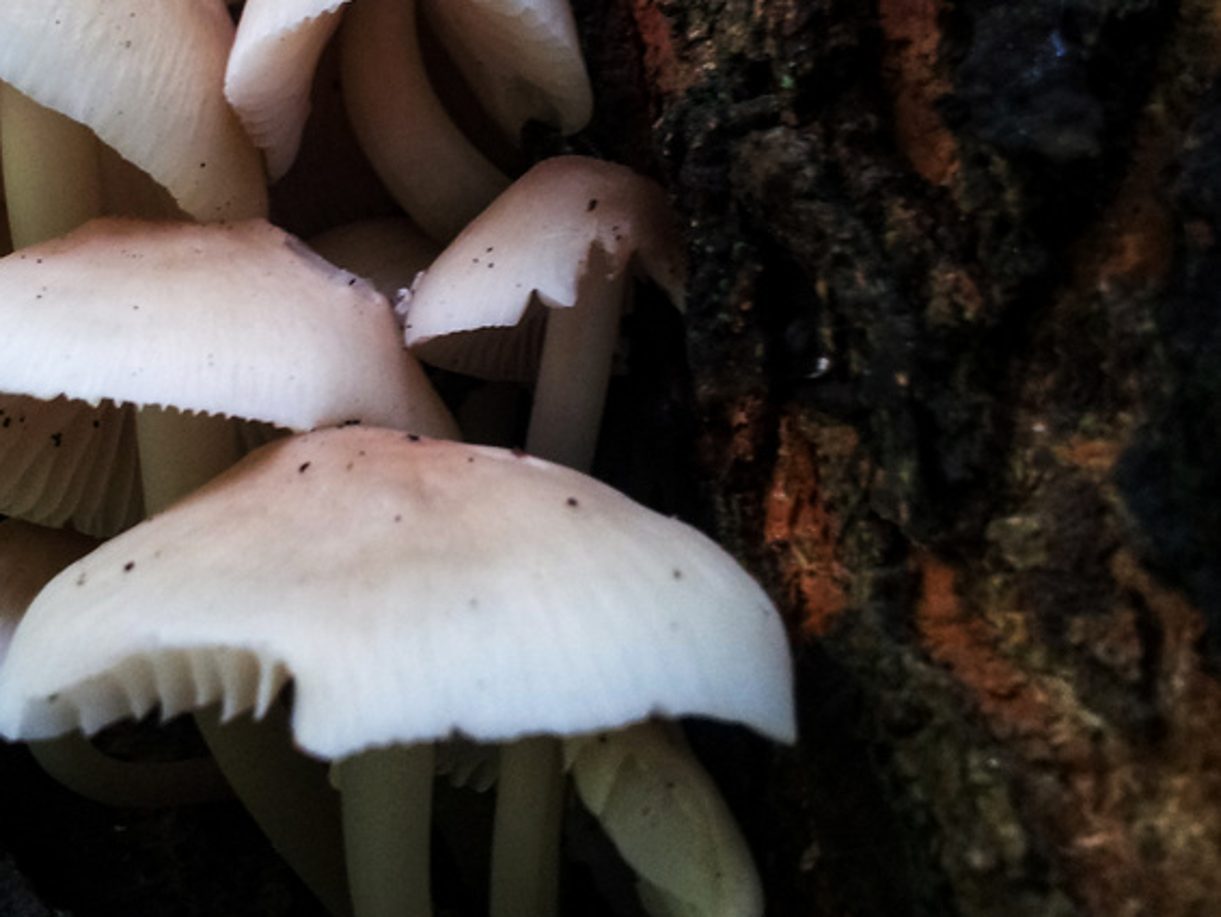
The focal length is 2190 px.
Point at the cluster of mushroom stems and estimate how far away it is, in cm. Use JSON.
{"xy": [218, 294], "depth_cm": 15.1}
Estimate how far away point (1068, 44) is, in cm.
13.6
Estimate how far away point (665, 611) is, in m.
0.130
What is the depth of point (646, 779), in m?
0.145
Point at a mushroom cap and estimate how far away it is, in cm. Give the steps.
Position in the image: (402, 609)
Edges: (31, 609), (773, 609)
Size in the image = 773 − 31 = 742 px
Real size ≈ 4.5 cm
Distance = focal length × real size / size in the image = 2190 × 4.5 / 742 = 13.3 cm
